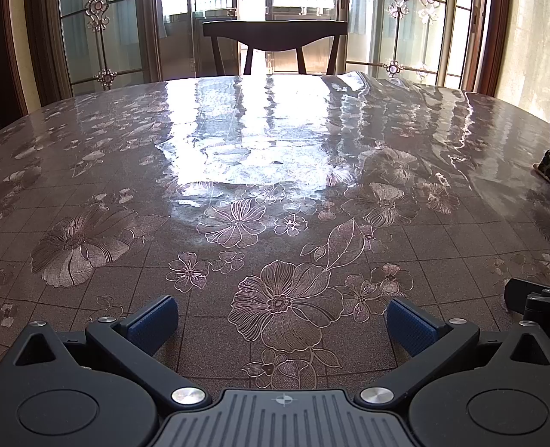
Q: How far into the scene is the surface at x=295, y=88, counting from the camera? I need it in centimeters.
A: approx. 47.4 cm
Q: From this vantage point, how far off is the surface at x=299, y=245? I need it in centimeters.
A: approx. 19.8 cm
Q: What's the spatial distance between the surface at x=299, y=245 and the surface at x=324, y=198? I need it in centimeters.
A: approx. 5.6 cm
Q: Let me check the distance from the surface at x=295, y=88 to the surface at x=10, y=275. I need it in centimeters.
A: approx. 45.0 cm
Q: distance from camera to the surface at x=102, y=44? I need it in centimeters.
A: approx. 192.6 cm
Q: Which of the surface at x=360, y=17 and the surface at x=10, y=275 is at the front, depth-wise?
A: the surface at x=10, y=275
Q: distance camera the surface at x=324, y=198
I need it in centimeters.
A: approx. 23.9 cm
